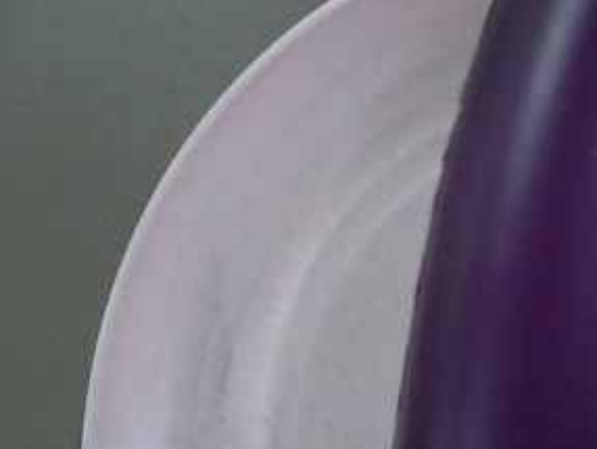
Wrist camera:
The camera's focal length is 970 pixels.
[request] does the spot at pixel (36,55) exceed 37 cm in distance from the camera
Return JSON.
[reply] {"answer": false}
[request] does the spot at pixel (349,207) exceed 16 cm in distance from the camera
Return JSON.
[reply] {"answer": true}
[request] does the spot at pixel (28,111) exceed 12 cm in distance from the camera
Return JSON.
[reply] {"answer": true}
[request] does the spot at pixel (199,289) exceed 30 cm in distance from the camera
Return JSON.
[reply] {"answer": false}
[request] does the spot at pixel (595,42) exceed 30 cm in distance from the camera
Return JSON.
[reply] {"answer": false}
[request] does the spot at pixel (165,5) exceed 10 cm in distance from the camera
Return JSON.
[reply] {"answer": true}
